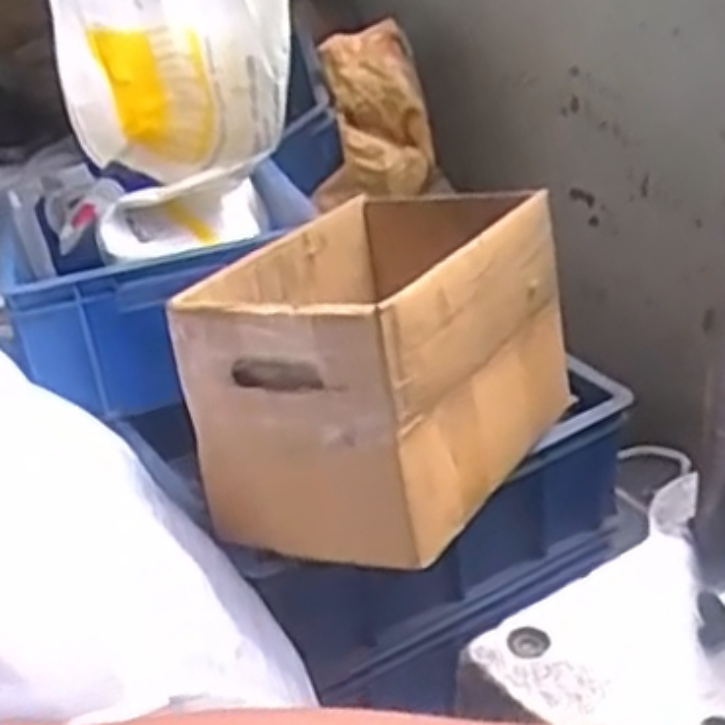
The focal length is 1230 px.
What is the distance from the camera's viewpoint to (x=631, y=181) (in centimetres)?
144.8

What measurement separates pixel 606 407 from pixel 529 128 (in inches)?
22.00

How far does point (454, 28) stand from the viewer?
62.57 inches

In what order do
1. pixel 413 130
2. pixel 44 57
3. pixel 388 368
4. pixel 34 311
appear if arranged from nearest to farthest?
pixel 388 368 → pixel 34 311 → pixel 413 130 → pixel 44 57

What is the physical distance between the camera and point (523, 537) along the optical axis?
1.068 m

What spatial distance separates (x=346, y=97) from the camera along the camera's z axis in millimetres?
1419

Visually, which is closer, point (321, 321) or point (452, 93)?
point (321, 321)

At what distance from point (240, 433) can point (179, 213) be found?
32.2cm

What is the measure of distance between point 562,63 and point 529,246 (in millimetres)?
548

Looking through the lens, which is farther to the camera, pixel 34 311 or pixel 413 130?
pixel 413 130

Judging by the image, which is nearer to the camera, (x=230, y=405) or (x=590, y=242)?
(x=230, y=405)

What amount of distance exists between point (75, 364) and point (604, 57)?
0.723 meters

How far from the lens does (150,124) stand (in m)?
1.207

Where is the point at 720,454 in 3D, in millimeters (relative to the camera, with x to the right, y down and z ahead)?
(193, 50, 657)

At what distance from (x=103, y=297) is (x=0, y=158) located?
2.626 feet

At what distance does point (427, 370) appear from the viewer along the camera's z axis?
33.50 inches

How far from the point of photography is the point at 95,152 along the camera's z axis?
1.212 meters

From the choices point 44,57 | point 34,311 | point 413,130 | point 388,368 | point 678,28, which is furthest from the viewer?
point 44,57

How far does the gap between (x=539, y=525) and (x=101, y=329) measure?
41.8cm

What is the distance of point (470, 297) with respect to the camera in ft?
2.973

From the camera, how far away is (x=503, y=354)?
95.6 cm

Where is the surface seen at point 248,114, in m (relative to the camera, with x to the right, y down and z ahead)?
(-0.105, -0.229, 1.136)

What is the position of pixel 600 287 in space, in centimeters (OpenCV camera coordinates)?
(30.7, -9.6, 157.7)
